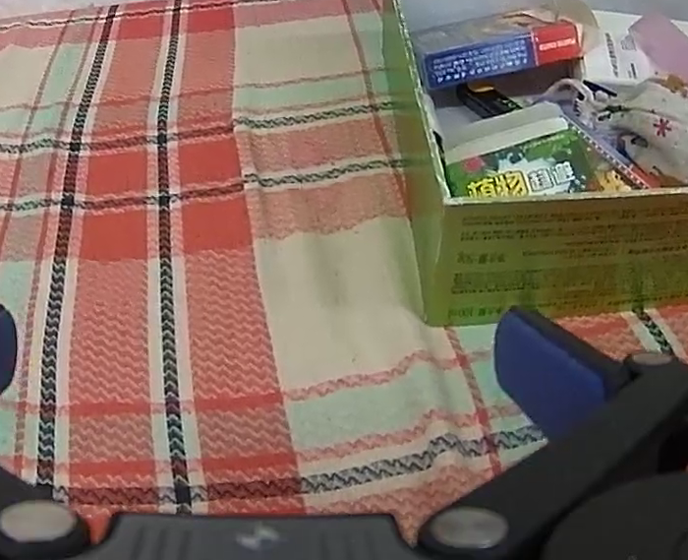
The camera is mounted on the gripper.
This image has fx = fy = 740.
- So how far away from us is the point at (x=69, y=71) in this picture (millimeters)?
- approx. 426 mm
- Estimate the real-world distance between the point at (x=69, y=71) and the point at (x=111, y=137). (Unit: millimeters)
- approx. 85 mm
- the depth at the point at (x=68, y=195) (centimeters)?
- approx. 34.4 cm
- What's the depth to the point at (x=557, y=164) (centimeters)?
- approx. 28.8 cm
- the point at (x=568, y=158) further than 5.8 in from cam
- yes
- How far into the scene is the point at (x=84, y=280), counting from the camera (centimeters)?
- approx. 30.7 cm
